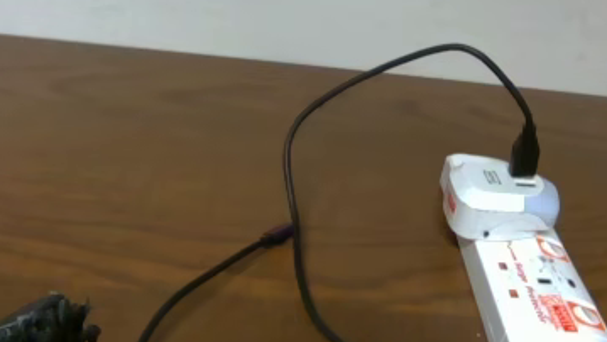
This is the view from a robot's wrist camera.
Input: What's the distance from my viewpoint to the spot at (332, 82)?
Output: 0.585 m
Input: What's the camera's distance to the spot at (538, 207)?
Output: 0.337 m
Input: Does the spot at (198, 237) fall at a range of less than 0.5 m from the camera?
Output: yes
Input: Guess how far the spot at (337, 188) is from the lens.
Output: 0.420 m
